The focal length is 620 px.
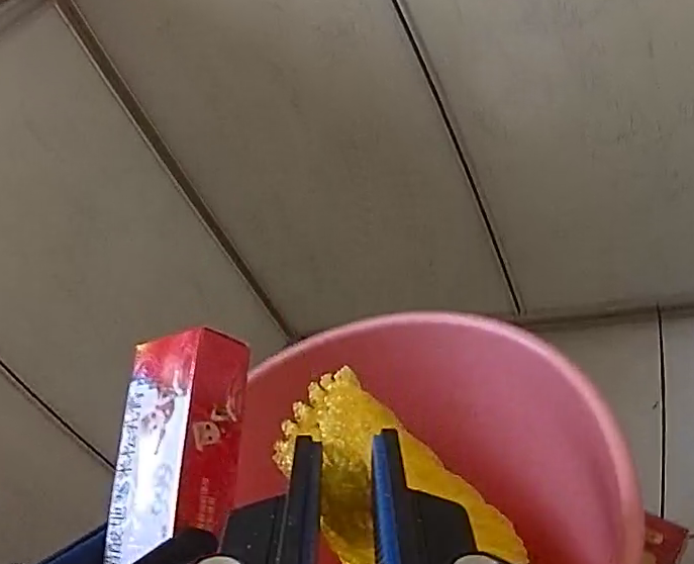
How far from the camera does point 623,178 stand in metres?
0.635

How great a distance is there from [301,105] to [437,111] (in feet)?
0.515

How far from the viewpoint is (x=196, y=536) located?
0.537 ft

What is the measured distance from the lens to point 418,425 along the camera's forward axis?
32.2cm

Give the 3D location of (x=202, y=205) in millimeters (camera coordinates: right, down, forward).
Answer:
(-203, -107, 856)

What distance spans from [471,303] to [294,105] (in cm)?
36.0

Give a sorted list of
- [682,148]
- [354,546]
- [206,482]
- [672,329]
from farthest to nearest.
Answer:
[672,329] → [682,148] → [206,482] → [354,546]

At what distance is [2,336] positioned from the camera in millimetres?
566

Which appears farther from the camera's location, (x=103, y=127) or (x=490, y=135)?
(x=103, y=127)

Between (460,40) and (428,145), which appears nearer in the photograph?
(460,40)

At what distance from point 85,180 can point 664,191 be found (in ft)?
2.178

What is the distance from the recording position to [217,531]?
175 mm

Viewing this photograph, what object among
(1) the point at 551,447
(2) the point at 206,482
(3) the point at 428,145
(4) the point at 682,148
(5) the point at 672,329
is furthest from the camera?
(5) the point at 672,329

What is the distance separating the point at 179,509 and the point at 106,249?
593 mm

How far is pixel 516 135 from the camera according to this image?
0.642 m

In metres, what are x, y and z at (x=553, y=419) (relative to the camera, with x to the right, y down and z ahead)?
(0.086, 0.057, 0.246)

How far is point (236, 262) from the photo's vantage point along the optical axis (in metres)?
0.914

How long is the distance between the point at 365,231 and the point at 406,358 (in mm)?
518

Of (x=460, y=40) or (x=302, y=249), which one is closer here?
(x=460, y=40)

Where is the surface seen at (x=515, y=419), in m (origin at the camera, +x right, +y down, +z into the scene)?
(0.078, 0.064, 0.276)

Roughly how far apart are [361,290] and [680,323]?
0.456 m

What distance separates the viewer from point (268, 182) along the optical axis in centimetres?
79.5

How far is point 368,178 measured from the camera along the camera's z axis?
0.743 meters
